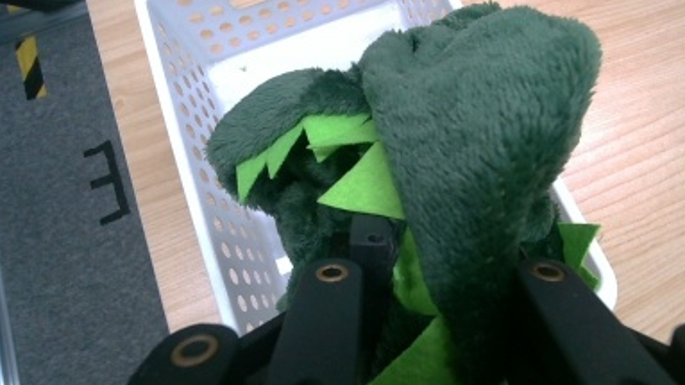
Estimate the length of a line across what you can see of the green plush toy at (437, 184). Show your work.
Actual size ≈ 8.0 cm
Endpoints: (379, 40), (502, 347)
Size in the image = √((502 - 379)² + (347 - 40)²) = 331 px
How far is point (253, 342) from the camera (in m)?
0.07
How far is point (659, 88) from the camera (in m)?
0.28
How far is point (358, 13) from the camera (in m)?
0.30
